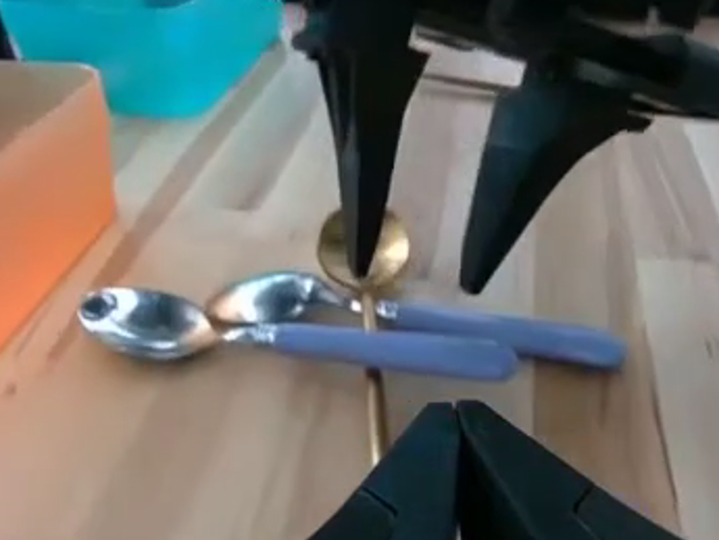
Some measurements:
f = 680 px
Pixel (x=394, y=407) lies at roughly 233 millimetres from the camera.
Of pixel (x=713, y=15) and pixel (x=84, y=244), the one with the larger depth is pixel (x=713, y=15).
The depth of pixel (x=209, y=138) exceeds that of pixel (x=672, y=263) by 117 millimetres.
